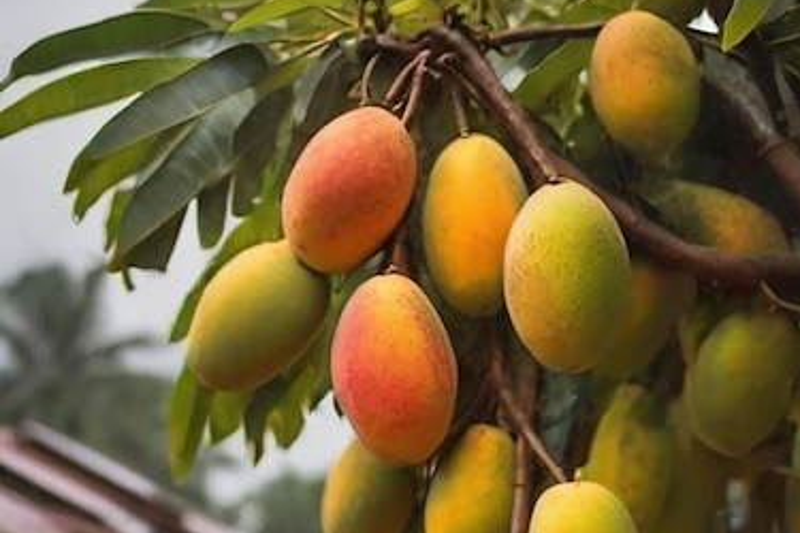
Query: How much distance lies between the yellow mango near x=566, y=276 and the mango near x=395, y=369, point to point? A rough figure will do.
Result: 11 centimeters.
Query: Checking: how far is the yellow mango near x=566, y=276 from my camera right now? A rough figure will do.
Result: 136 centimeters.
Query: Is the gap between the camera and the point at x=265, y=77 smaller than 300 centimeters? Return a boolean.
Result: True
Query: Looking at this photo, what's the depth of the mango near x=395, y=369? A rough figure will do.
Result: 137 centimeters.
